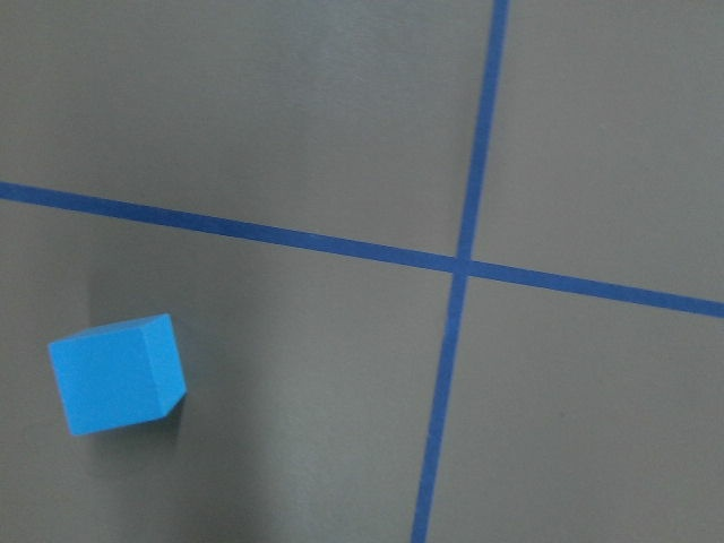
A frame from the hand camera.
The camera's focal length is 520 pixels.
What's the camera's distance to the point at column 558, row 442?
Options: 34 centimeters | 65 centimeters
34 centimeters
How far away does the point at column 286, row 137 sit from the point where this was shot?
Options: 32 centimeters | 93 centimeters | 19 centimeters | 55 centimeters
32 centimeters
how far the point at column 604, row 226 from the point at column 286, row 137
Options: 21 centimeters | 14 centimeters | 6 centimeters | 9 centimeters
21 centimeters
what is distance of the point at column 3, row 475 to the camera
Options: 4 centimeters | 16 centimeters | 8 centimeters | 31 centimeters
31 centimeters
Find the distance between the point at column 248, row 462 and the point at column 286, row 101.
Options: 22 centimeters | 11 centimeters | 47 centimeters | 99 centimeters
22 centimeters
Depth reading at the point at column 286, row 101?
Options: 119 centimeters | 32 centimeters | 230 centimeters | 61 centimeters
32 centimeters
dist the point at column 558, row 442 to the point at column 3, row 475?
Options: 93 centimeters | 35 centimeters | 152 centimeters | 57 centimeters
35 centimeters
